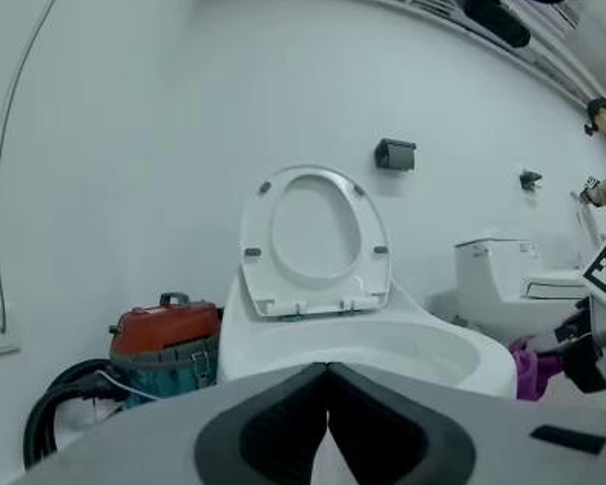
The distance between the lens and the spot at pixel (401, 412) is 5.7 cm.
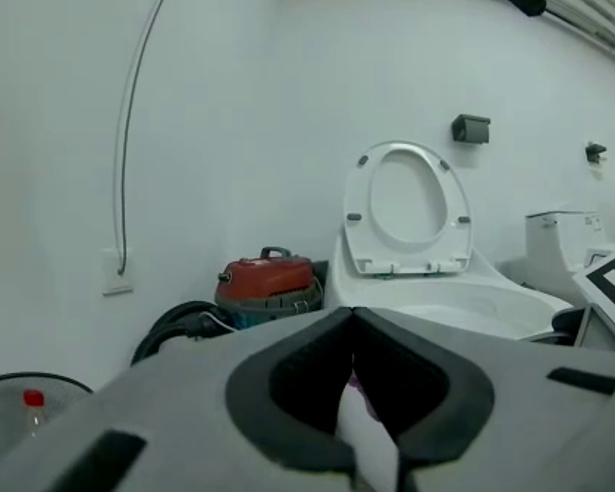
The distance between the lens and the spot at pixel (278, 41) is 94.6 cm.
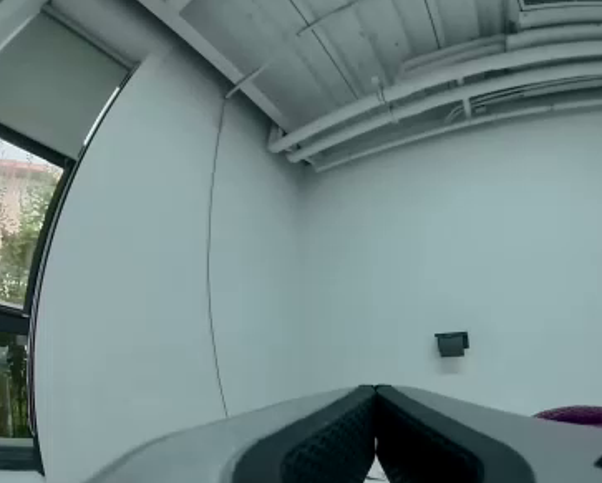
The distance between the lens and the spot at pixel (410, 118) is 180.1 cm.
